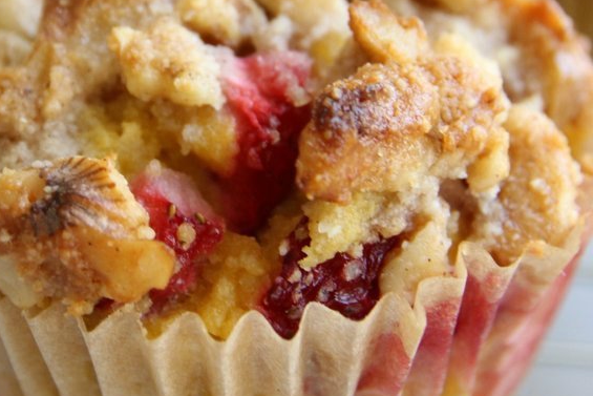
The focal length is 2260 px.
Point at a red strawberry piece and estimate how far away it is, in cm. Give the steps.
Pixel: (263, 132)
Edge pixels: (250, 232), (276, 51)
Size in the image = sqrt((276 - 250)^2 + (232 - 51)^2) = 183 px
Real size ≈ 2.0 cm
Depth = focal length * real size / size in the image = 2260 * 2.0 / 183 = 24.7 cm
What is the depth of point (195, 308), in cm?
25.0
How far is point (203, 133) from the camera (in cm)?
25.1
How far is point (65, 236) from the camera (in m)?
0.244
